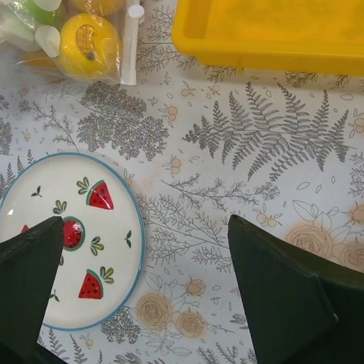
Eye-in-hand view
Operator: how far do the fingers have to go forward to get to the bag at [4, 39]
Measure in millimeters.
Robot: About 213 mm, forward only.
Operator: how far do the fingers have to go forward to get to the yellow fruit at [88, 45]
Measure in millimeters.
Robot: About 194 mm, forward only.
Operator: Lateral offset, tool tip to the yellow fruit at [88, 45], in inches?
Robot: My estimate is 2.2 in to the left.
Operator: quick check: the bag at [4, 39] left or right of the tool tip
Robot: left
